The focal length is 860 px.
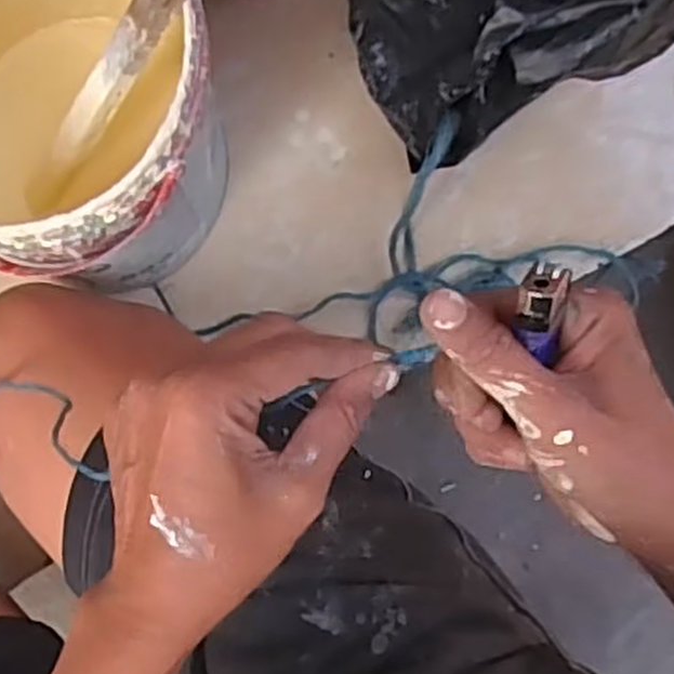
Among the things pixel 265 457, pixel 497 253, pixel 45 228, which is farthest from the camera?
pixel 497 253

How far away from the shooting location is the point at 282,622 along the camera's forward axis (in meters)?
0.41

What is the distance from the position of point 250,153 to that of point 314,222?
0.07 meters

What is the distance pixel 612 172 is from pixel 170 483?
1.423ft

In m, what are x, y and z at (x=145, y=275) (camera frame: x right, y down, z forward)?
(-0.129, -0.040, 0.572)

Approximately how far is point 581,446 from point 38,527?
11.99 inches

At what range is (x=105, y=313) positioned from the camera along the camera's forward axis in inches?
19.93

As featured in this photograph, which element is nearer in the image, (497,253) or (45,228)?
(45,228)

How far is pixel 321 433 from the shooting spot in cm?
29.6

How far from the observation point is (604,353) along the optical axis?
12.53 inches

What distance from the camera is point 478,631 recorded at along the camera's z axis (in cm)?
42.4

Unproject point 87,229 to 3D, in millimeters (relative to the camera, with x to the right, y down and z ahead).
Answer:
(-124, -52, 420)

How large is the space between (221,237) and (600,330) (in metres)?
0.34

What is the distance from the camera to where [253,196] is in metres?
0.60

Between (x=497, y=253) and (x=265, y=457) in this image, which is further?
(x=497, y=253)

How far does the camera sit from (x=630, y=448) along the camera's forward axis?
0.31 metres

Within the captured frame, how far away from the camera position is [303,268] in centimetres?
60.1

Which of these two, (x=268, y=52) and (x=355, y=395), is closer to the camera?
(x=355, y=395)

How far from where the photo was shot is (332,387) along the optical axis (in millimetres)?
306

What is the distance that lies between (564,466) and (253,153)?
37.3 centimetres

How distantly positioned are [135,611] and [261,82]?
0.44 metres

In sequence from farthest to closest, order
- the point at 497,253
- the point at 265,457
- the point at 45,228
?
the point at 497,253 > the point at 45,228 > the point at 265,457

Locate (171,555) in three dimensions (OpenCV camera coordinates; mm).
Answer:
(-54, 72, 270)
